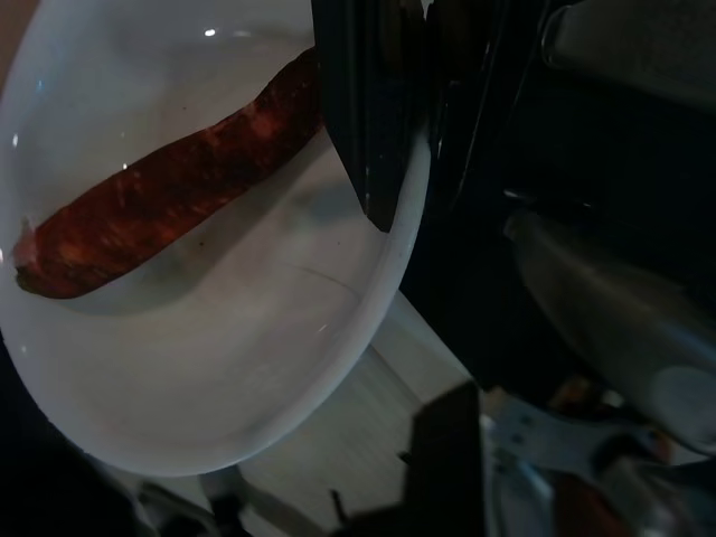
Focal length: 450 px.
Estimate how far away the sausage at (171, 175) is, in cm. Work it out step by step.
True span: about 2.5 cm
Edge pixels: (155, 150), (201, 222)
Span in pixels = sqrt((201 - 155)^2 + (222 - 150)^2) = 85 px
Depth = focal length * true span / span in pixels = 450 * 2.5 / 85 = 13.2 cm
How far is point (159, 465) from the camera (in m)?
0.104
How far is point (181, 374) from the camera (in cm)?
13.4
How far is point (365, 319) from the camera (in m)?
0.082
